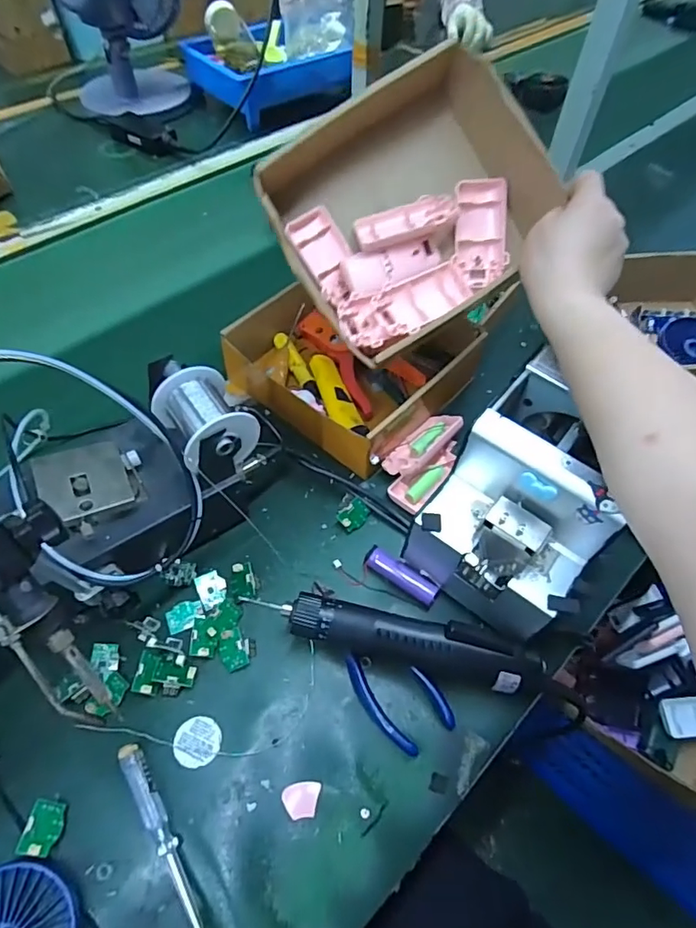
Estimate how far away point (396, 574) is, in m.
0.460
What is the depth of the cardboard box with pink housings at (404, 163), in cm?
46.2
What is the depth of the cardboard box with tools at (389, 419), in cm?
57.2
